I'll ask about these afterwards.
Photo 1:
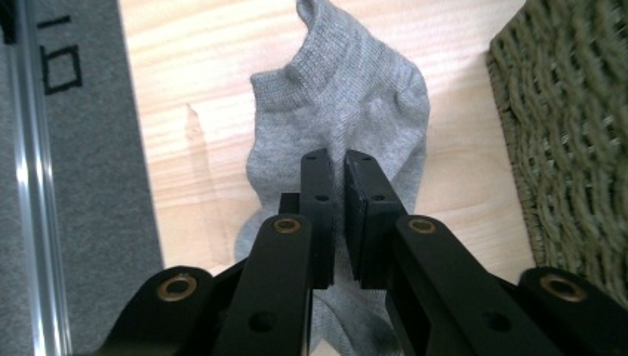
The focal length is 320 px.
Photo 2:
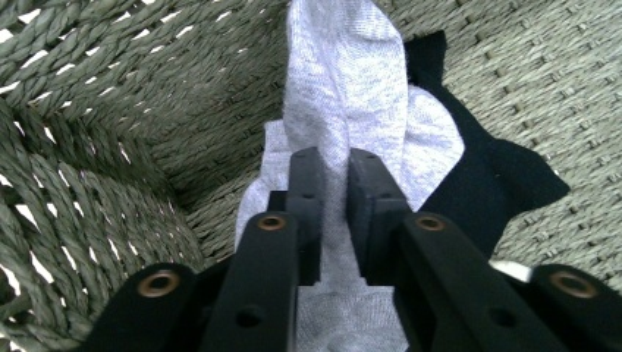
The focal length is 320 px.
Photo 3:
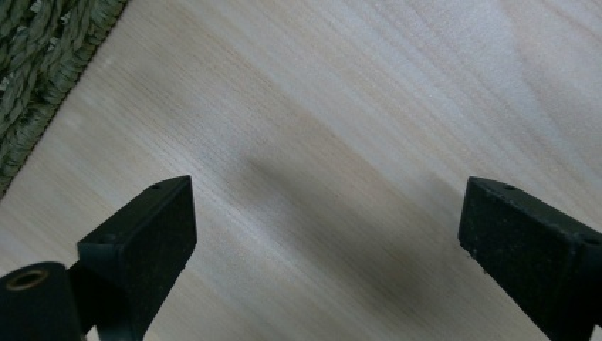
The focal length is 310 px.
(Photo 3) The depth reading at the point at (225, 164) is 121 millimeters.
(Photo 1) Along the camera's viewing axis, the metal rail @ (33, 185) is 844 millimeters out.
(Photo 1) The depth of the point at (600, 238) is 117 millimeters.
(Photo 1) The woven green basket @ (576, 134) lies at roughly 118 millimeters from the camera.
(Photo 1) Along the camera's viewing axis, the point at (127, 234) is 824 millimeters out.
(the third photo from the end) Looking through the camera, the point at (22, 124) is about 868 millimeters away.
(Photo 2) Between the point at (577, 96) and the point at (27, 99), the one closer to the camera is the point at (27, 99).
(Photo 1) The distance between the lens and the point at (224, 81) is 179 millimeters.
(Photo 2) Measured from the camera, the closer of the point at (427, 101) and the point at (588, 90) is the point at (427, 101).
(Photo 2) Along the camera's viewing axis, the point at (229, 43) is 127 millimeters out.
